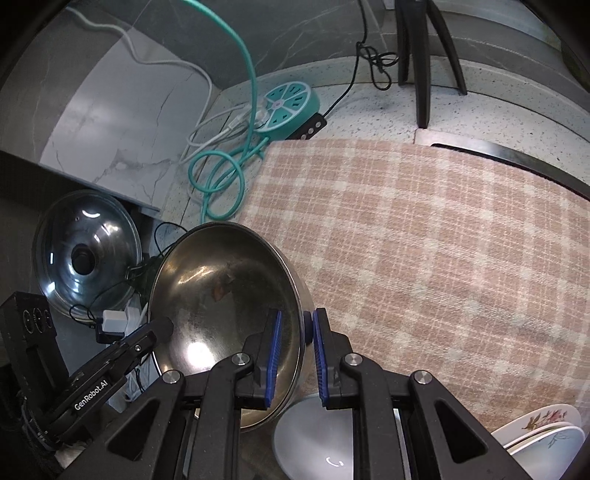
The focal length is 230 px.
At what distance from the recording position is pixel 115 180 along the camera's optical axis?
11.05 inches

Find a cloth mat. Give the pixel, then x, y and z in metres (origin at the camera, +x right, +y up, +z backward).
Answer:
[424, 239], at (0.105, 0.014, -0.166)

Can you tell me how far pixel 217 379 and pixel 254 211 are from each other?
21.4 centimetres

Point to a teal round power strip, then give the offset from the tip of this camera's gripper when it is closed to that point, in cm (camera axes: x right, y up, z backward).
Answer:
(291, 105), offset (-0.9, 25.9, -15.5)

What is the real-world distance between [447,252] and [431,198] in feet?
0.161

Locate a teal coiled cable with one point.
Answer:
(217, 177)

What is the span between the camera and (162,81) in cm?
27.6

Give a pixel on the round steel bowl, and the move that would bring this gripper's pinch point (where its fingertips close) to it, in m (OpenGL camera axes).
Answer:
(221,295), offset (-0.062, 0.005, -0.046)

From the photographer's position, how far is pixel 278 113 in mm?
292

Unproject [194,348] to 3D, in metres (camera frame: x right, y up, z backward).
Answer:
(-0.086, -0.078, -0.168)

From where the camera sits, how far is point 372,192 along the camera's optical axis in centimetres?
19.7

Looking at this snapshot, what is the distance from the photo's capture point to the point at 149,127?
299 millimetres

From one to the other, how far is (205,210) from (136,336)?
9.99 inches

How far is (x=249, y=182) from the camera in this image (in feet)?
1.073

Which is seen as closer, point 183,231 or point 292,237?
point 292,237

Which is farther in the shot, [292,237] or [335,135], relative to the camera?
[335,135]

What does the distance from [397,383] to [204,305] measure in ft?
0.519

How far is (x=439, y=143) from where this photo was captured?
0.647 ft

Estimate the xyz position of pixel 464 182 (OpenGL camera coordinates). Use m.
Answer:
(0.150, 0.065, -0.154)

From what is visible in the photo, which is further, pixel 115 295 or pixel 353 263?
pixel 115 295

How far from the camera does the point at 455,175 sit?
6.25 inches
